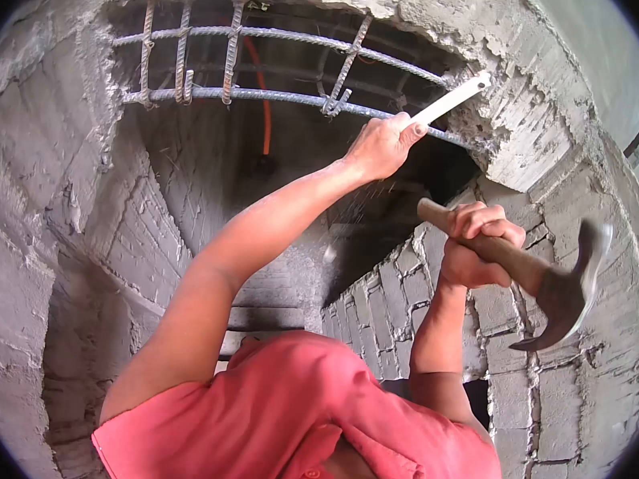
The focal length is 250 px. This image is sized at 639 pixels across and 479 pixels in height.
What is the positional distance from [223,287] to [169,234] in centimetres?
52.1

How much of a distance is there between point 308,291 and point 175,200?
221.0 cm

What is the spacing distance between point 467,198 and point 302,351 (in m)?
0.846

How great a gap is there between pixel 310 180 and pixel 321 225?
9.602 ft

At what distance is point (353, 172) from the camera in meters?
0.326

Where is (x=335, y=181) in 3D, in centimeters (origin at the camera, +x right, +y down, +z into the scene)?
(2.1, -7.7, 32.1)

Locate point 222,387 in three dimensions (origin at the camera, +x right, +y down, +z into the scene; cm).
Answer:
(-8.5, 13.2, 17.6)

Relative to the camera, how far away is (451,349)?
1.063ft

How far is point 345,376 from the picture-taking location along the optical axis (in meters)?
0.307

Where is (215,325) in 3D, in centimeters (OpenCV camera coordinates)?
(-11.1, 9.2, 23.4)

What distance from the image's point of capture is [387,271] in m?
1.436

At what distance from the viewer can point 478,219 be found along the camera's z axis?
220 millimetres

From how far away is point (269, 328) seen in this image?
1.684 metres

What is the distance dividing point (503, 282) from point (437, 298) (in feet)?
0.480

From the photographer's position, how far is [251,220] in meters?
0.305

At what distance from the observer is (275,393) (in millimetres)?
198

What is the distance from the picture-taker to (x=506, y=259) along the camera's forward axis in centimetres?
17.9
